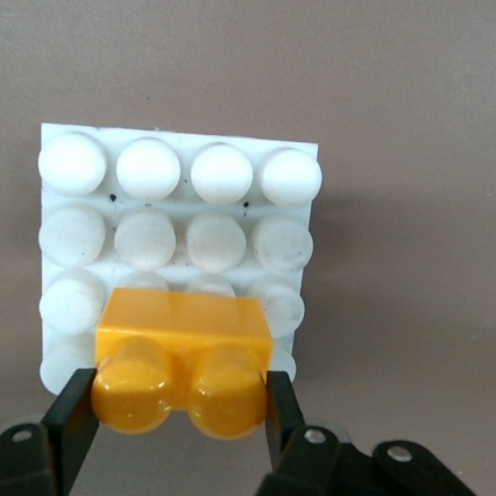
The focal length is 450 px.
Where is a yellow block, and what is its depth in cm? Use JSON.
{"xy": [186, 351], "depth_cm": 15.8}
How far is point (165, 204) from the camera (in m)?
0.22
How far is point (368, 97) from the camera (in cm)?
22.2
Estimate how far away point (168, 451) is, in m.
0.26
